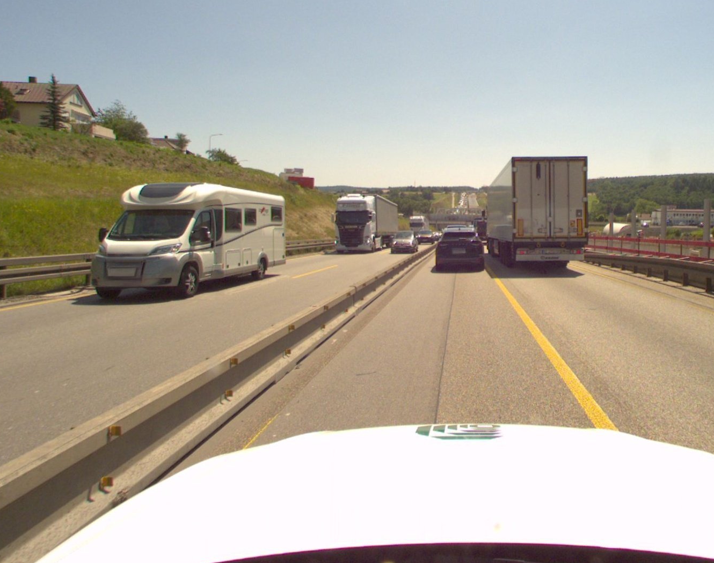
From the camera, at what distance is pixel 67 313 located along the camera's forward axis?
433 inches

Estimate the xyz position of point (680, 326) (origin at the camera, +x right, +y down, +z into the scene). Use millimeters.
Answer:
(4904, 705, 7217)

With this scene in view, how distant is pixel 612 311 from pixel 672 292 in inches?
137

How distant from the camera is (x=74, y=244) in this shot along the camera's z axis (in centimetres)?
2172

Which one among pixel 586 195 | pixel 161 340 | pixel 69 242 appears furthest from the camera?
pixel 69 242

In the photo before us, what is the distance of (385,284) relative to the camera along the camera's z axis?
44.1ft

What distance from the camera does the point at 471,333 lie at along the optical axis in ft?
24.5

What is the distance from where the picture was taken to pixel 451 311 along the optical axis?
31.3 feet

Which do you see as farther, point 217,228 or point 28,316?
point 217,228

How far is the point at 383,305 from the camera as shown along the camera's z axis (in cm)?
1040

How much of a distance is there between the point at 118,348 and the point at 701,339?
303 inches

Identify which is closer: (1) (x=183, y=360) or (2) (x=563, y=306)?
(1) (x=183, y=360)

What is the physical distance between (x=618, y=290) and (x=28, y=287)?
567 inches

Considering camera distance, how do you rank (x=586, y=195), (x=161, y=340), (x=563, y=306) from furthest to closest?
1. (x=586, y=195)
2. (x=563, y=306)
3. (x=161, y=340)

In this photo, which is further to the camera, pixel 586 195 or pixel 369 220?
pixel 369 220

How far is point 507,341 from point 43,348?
19.9ft

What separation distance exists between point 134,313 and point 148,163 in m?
54.8

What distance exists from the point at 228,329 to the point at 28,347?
245 cm

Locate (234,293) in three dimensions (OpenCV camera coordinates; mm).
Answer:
(-2809, 218, 13515)

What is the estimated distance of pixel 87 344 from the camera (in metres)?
7.87

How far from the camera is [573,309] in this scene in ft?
30.2

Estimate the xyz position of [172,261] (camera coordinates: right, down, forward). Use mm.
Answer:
(-4005, -507, 12810)

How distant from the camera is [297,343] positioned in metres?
6.52
